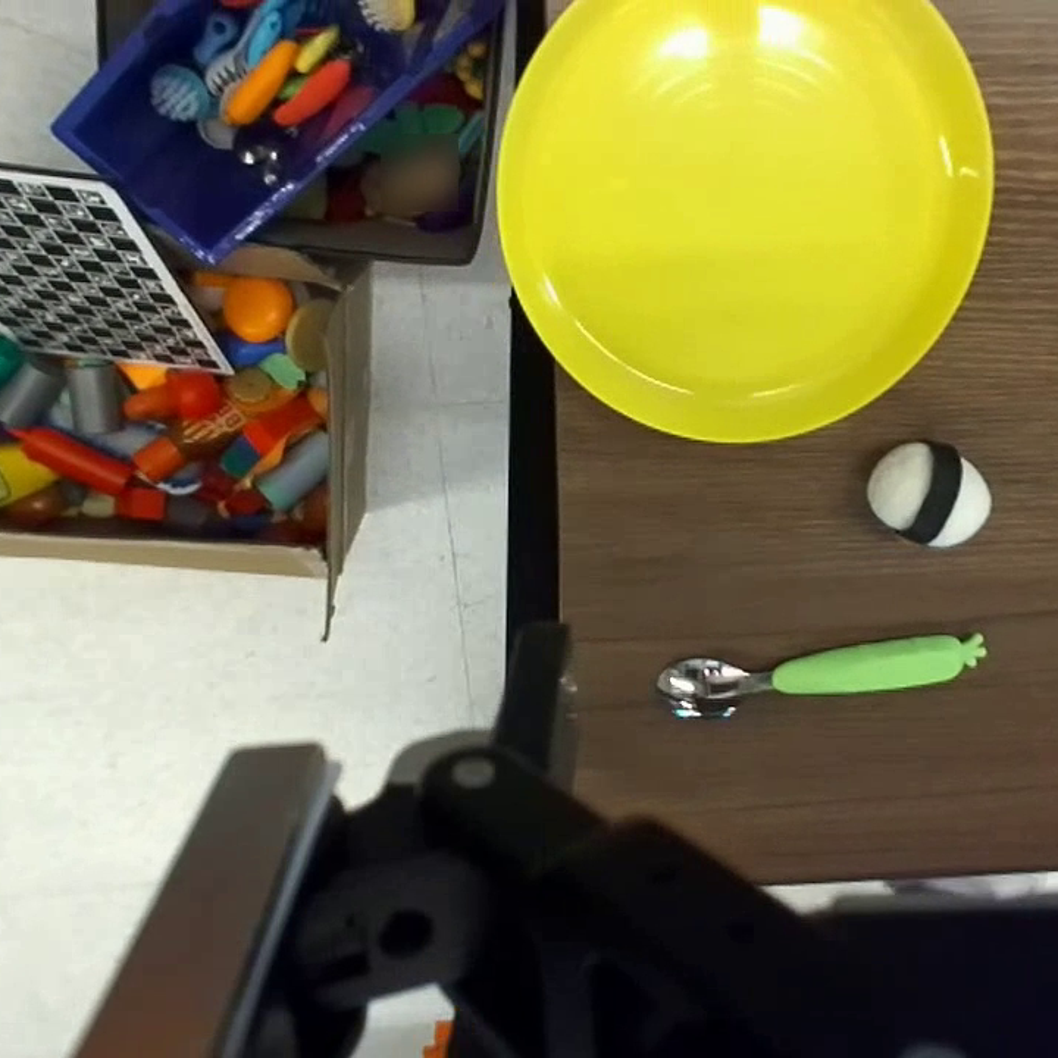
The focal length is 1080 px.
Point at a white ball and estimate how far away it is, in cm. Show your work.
Position in the image: (904, 487)
Edge pixels: (875, 466), (987, 522)
Apparent span = sqrt((987 - 875)**2 + (522 - 466)**2) = 125 px
Actual span ~ 5.0 cm
Distance from the camera = focal length * actual span / apparent span = 1080 * 5.0 / 125 = 43.2 cm
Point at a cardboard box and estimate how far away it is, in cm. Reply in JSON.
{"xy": [90, 547], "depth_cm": 95.8}
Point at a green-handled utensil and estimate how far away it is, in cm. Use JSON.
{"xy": [876, 666], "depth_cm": 48.3}
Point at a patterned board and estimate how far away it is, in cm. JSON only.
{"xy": [36, 259], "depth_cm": 81.1}
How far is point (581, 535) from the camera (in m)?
0.449
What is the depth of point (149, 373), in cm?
97.8
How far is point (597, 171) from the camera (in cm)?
38.8
